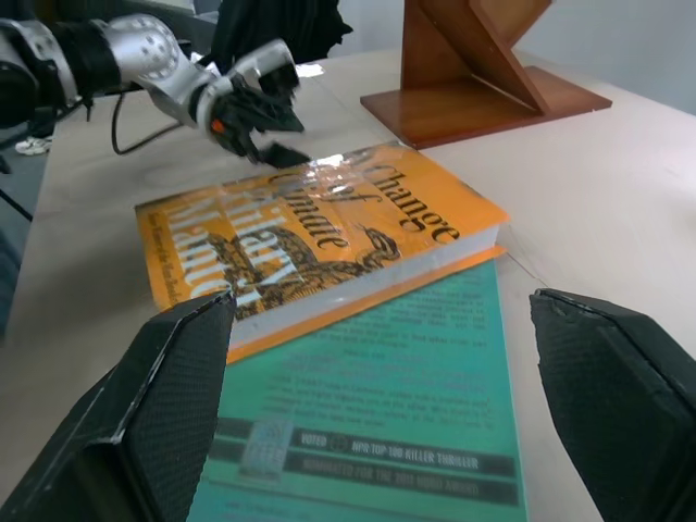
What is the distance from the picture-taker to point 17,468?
22.6 cm

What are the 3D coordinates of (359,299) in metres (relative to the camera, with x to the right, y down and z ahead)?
(0.009, 0.023, 0.258)

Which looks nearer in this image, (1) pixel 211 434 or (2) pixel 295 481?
(1) pixel 211 434

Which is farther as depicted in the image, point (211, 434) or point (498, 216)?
point (498, 216)

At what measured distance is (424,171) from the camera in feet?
1.085

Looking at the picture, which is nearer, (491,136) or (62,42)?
(62,42)

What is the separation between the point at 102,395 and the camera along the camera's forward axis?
0.197 feet

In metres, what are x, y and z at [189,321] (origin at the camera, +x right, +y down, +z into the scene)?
(-0.027, 0.010, 0.075)

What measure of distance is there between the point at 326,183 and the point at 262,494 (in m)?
0.215

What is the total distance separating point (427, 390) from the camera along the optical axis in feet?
0.718

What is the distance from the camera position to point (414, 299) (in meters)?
0.266

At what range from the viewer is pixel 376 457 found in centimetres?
19.5

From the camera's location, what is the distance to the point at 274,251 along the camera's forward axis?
0.867 feet

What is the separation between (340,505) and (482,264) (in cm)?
17.3

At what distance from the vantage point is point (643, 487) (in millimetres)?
62

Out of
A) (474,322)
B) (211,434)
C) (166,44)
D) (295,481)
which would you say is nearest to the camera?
(211,434)

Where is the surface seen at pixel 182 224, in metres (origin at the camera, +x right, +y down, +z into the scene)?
(-0.113, -0.026, 0.295)

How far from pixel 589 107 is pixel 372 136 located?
273 mm

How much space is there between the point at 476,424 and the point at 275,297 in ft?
0.398

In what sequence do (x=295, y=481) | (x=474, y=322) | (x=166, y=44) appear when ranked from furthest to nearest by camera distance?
1. (x=166, y=44)
2. (x=474, y=322)
3. (x=295, y=481)

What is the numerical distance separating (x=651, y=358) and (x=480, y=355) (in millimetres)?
176

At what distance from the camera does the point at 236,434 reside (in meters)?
0.206

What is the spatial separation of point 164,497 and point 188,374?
19 millimetres
